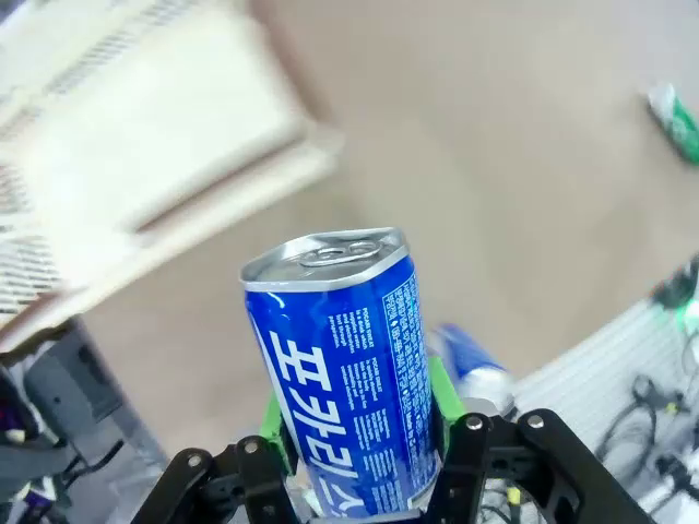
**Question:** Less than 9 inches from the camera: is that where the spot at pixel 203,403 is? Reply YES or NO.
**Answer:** NO

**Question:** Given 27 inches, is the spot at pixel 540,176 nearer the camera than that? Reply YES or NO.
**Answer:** YES

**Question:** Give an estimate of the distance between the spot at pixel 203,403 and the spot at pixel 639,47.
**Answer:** 32.0 inches

